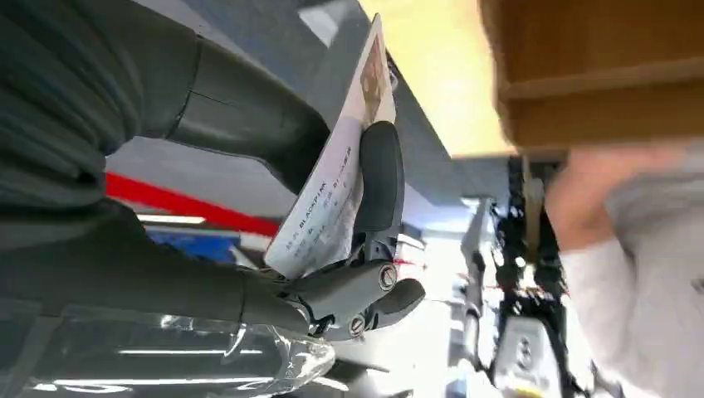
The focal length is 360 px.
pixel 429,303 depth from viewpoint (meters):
5.67
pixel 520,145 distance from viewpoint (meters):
0.17
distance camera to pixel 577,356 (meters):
1.70
